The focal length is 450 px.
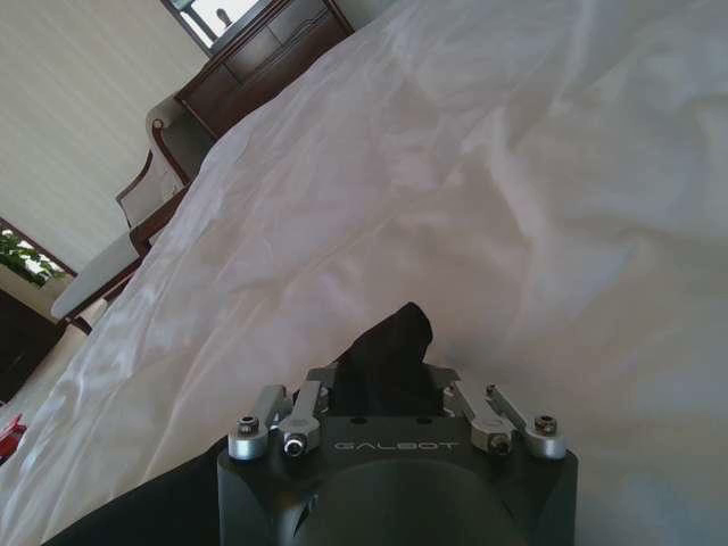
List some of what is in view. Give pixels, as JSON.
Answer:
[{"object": "black fabric", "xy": [397, 334]}]

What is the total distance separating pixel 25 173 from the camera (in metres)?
3.565

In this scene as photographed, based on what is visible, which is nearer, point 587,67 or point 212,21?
point 587,67

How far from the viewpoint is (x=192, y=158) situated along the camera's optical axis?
301.3 centimetres

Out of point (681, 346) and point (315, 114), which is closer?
point (681, 346)

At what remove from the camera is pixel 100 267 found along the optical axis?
3.379m

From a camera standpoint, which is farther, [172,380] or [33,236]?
[33,236]

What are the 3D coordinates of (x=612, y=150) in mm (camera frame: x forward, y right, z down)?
(242, 139, -69)

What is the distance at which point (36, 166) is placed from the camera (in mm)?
3539

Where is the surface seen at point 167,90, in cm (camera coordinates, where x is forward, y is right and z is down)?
(326.0, -140.7, -137.5)

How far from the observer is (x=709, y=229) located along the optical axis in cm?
18.0

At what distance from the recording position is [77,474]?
355 millimetres

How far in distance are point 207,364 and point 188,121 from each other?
10.238ft

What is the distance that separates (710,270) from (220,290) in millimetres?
412

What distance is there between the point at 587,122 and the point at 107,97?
3808mm

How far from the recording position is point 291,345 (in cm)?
31.6

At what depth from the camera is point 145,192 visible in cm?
355.8

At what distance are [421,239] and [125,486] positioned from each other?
27.0cm
